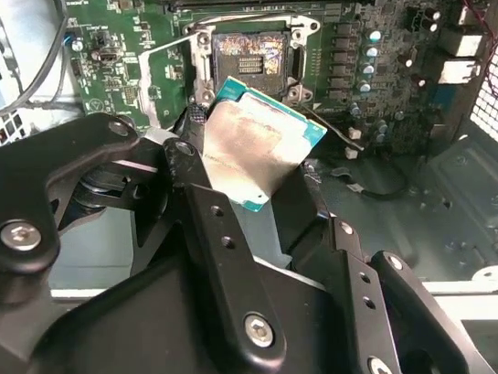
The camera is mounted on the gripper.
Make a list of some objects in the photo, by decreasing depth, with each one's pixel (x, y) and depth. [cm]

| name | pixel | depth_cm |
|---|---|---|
| black cable | [53, 104] | 32.5 |
| black cable | [342, 174] | 31.7 |

